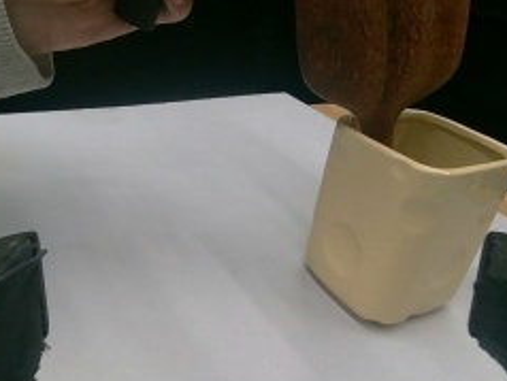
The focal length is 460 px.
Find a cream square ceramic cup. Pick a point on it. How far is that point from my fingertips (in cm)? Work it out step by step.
Where the fingertips would meet: at (255, 246), depth: about 11.2 cm
Cream square ceramic cup: at (410, 201), depth: about 23.2 cm
Forward = object depth - fingertip depth = 23.2 - 11.2 = 12.0 cm
Right of the fingertips: about 8.7 cm
Down from the fingertips: about -1.5 cm
Distance = sqrt(forward^2 + right^2 + down^2) = sqrt(12.0^2 + 8.7^2 + (-1.5)^2) = 14.9 cm
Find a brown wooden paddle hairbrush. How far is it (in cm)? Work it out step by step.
Pixel: (380, 11)
Opposite edges: (299, 54), (461, 54)
Size in pixels = 461 - 299 = 162 px
Real size: about 8.4 cm
Distance = focal length * real size / size in pixels = 460 * 8.4 / 162 = 23.9 cm
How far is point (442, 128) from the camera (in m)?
0.289
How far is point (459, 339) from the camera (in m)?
0.280
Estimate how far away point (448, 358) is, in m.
0.266
